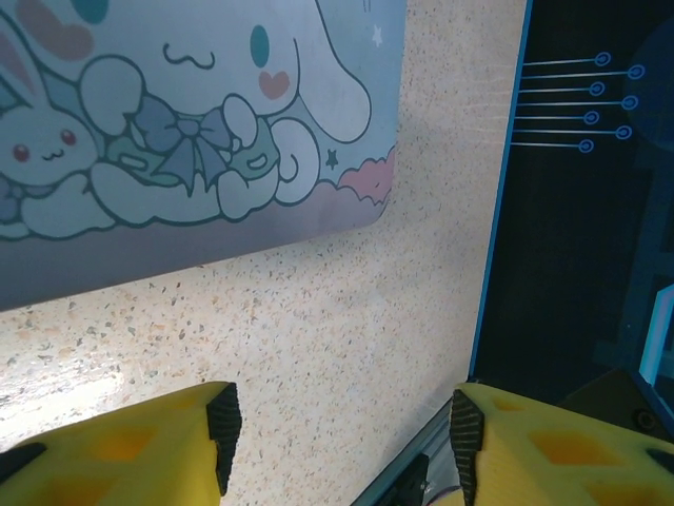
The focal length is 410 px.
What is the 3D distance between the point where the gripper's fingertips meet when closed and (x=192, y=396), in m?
0.033

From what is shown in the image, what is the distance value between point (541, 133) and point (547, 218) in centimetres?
12.1

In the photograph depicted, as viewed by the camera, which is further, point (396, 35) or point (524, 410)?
point (396, 35)

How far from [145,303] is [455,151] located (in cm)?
32.7

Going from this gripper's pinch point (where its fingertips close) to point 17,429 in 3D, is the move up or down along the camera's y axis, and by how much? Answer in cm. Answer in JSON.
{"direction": "down", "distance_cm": 2.2}

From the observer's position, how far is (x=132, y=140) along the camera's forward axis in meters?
0.069

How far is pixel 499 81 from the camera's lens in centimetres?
47.6

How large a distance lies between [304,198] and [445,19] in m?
0.299

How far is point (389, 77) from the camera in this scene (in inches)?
5.21

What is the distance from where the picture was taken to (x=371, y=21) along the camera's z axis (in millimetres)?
118

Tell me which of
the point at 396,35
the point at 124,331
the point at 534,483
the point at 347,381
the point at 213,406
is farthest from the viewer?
the point at 347,381

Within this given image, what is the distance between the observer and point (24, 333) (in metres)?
0.126

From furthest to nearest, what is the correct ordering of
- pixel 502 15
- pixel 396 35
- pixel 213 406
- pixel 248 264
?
pixel 502 15
pixel 248 264
pixel 396 35
pixel 213 406

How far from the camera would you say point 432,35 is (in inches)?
12.48

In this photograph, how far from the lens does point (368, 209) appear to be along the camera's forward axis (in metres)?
0.137

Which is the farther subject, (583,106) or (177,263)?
(583,106)

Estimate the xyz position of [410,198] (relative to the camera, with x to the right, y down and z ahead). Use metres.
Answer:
(0.060, -0.044, 0.334)

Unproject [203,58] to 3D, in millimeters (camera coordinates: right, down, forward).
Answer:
(-25, -37, 77)

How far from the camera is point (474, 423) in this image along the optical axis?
0.083 metres

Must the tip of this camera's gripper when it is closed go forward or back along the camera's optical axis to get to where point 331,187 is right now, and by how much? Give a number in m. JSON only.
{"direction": "forward", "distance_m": 0.025}

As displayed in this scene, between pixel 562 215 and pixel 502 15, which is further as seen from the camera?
pixel 562 215

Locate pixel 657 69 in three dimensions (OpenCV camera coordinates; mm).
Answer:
(393, -224, 497)

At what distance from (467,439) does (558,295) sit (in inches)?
22.37

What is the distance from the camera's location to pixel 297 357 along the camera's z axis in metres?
0.246

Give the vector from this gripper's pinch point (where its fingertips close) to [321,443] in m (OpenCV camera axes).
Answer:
(-0.012, 0.100, 0.194)

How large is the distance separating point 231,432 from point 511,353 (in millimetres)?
612

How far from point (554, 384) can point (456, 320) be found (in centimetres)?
22.0
